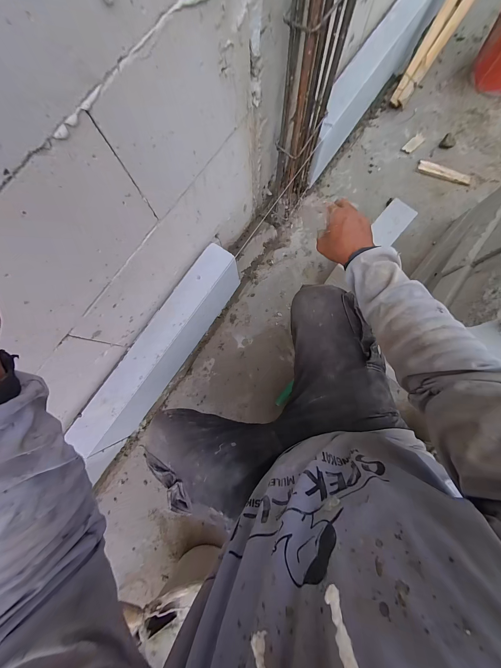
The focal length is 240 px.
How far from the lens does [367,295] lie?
0.338 meters

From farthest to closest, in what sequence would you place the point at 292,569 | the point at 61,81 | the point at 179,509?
1. the point at 179,509
2. the point at 61,81
3. the point at 292,569

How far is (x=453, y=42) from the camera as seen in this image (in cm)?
98.1

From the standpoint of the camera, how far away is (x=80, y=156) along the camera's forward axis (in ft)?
0.914

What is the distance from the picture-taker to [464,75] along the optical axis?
94.9 cm

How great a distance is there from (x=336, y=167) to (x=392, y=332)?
0.887 meters

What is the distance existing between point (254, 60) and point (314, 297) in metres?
0.428

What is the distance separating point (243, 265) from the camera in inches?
32.46

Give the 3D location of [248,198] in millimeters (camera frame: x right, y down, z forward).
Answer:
(-7, -403, 701)

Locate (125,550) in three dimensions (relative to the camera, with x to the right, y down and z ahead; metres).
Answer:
(-0.394, 0.680, 0.742)

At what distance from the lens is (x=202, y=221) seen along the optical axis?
1.891 ft

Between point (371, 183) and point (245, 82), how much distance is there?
669 millimetres

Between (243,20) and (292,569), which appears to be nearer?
(292,569)

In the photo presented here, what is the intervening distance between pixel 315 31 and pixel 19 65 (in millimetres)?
435

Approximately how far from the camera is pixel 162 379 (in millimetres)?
712

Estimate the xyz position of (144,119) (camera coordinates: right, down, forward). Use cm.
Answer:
(-14.2, -28.6, 31.5)

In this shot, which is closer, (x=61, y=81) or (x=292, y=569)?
(x=292, y=569)

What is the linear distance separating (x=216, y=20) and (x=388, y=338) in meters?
0.489

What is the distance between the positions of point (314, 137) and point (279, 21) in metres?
0.282

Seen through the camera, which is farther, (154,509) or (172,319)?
(154,509)

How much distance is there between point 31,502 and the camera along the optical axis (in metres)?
0.173

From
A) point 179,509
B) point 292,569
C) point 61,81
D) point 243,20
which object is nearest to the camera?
point 292,569

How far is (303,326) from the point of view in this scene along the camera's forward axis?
477 millimetres
